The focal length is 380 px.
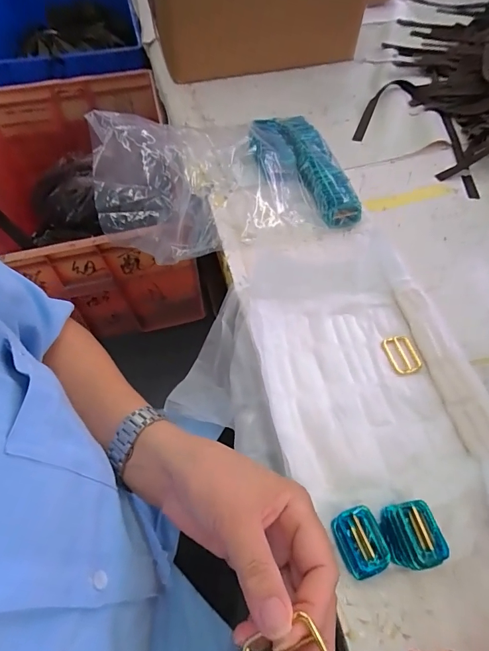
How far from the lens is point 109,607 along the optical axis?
9.49 inches

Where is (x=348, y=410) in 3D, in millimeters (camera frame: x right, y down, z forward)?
(104, 85, 382)

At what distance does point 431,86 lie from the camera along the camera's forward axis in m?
0.707

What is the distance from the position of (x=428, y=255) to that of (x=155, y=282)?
81.9cm

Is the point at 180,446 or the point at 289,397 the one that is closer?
the point at 180,446

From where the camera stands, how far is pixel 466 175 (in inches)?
22.83

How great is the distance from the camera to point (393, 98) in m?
0.687

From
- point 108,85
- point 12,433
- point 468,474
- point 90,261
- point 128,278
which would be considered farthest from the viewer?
point 108,85

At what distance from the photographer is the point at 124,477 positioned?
0.296 m

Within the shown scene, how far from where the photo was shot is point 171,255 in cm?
53.1

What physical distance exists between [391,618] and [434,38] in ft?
3.429

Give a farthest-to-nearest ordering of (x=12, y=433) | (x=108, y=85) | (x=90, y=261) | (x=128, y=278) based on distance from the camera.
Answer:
(x=108, y=85) → (x=128, y=278) → (x=90, y=261) → (x=12, y=433)

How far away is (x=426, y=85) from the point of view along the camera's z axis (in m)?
0.710

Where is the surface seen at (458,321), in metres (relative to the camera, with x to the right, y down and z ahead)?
(0.250, -0.004, 0.447)

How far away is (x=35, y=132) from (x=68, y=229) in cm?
48.2

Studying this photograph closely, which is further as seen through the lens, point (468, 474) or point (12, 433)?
point (468, 474)

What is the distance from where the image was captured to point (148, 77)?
1352 mm

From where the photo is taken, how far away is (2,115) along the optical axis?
1.391 meters

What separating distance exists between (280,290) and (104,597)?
1.064 ft

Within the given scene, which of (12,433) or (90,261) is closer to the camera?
(12,433)

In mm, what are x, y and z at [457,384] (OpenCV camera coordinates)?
(215, 60, 387)

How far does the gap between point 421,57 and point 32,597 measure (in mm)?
986

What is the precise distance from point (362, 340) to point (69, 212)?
1.366 metres
